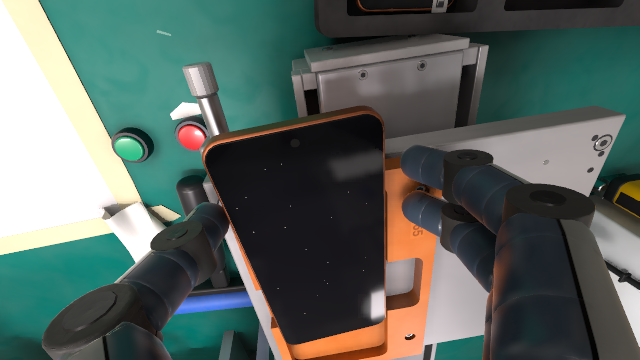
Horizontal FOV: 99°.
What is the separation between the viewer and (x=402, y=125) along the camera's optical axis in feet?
0.604

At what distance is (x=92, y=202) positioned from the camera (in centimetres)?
26.8

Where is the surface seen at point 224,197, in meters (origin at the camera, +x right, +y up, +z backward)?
(-0.039, -0.007, -0.113)

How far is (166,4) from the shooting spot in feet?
0.640

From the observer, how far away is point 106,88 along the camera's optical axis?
219 mm

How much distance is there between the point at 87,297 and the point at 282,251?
0.249ft

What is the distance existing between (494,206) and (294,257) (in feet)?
0.308

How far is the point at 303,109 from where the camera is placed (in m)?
0.175

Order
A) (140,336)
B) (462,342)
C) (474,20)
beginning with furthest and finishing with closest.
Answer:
(462,342)
(474,20)
(140,336)

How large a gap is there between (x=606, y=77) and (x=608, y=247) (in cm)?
18.1

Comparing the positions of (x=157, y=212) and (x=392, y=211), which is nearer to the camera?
(x=392, y=211)

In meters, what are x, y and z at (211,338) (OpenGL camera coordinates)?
(-0.158, -0.231, -0.401)

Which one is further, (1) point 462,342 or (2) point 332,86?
(1) point 462,342

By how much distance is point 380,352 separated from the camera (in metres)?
0.220

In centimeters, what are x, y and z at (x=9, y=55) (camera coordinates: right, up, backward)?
(-22.5, 9.0, -20.0)

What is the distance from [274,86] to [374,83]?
9.7cm

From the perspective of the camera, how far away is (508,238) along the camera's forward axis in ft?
0.204

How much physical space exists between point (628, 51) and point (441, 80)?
8.69 inches

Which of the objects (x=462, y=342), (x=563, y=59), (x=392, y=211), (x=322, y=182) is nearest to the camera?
(x=322, y=182)

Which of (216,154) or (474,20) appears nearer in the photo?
(216,154)

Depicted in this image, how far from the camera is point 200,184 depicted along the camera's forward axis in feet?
0.816

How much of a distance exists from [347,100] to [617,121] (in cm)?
14.1

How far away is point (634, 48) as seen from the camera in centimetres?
24.6
